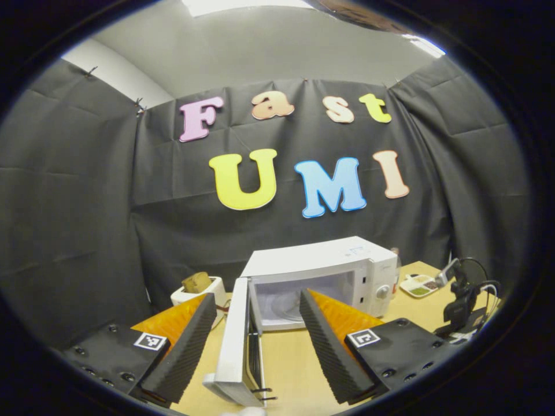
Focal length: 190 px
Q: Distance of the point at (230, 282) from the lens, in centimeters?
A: Estimated at 81.2 centimeters.
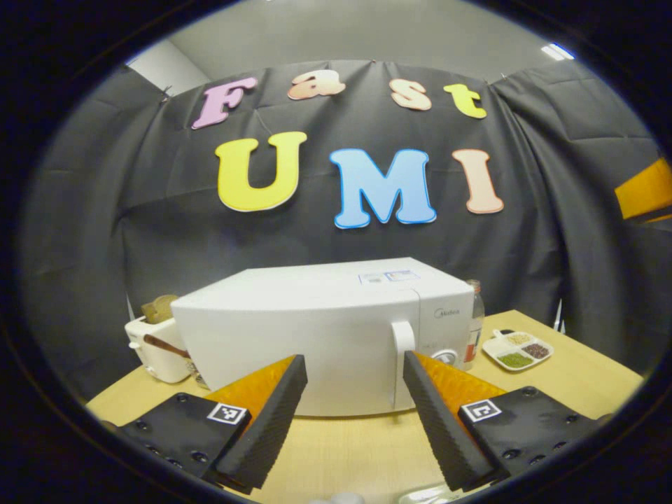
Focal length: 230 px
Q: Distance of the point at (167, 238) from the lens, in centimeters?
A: Estimated at 65.1 centimeters.
